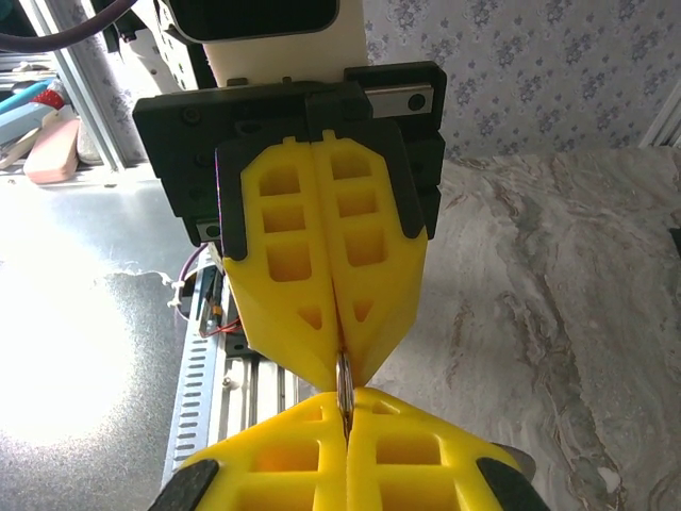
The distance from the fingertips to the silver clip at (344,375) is 0.011 meters.
